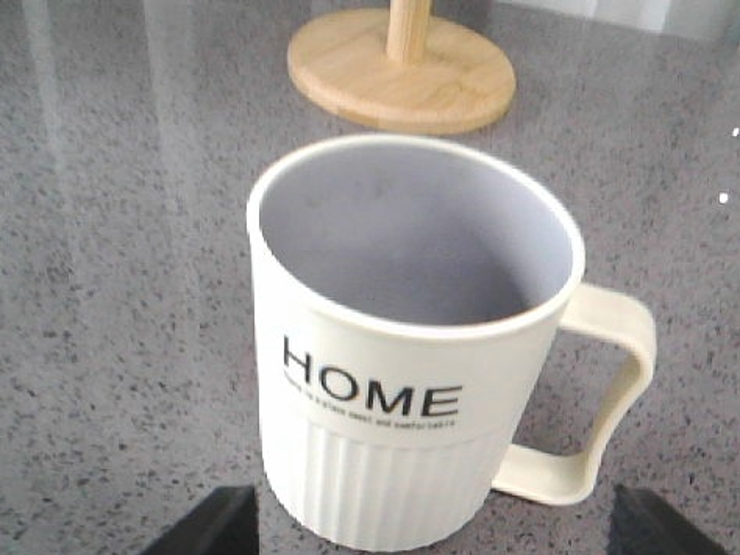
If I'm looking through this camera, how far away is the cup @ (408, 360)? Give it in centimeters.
16.7 centimeters

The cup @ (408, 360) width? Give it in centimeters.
10.2 centimeters

